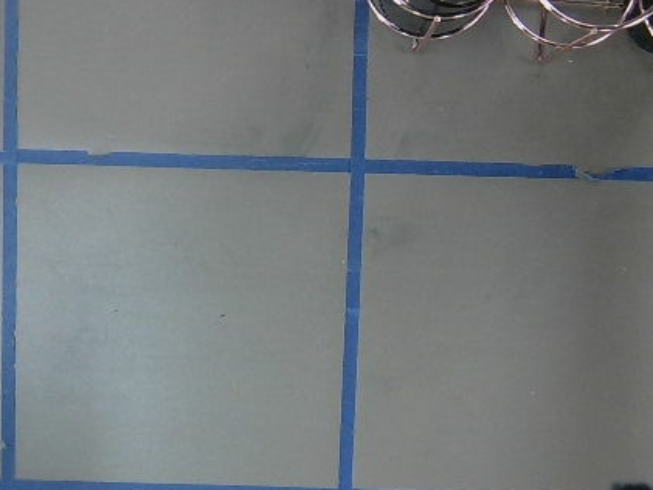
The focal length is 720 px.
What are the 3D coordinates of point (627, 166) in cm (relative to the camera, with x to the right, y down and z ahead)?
(21.2, -5.5, 50.0)

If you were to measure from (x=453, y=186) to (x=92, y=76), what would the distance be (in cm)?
26.4

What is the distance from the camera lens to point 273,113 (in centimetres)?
50.1

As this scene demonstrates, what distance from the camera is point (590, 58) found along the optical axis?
494mm

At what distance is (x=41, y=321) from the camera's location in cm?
51.6

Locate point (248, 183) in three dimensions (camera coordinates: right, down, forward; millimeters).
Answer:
(-55, -43, 505)

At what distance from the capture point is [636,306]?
50.9 centimetres

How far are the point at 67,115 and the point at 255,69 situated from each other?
13.5cm

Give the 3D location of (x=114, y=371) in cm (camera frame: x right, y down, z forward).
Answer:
(-15.3, 9.1, 51.9)

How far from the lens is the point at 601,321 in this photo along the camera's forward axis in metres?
0.51

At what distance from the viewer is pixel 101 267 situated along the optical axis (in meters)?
0.51

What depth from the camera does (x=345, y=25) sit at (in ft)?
1.62

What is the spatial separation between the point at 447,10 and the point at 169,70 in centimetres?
20.6

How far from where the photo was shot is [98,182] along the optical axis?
50.7 cm

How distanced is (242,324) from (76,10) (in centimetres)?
24.8

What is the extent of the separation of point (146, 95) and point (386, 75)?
0.17m

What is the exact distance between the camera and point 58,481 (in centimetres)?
52.7

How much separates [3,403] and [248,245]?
0.694 feet
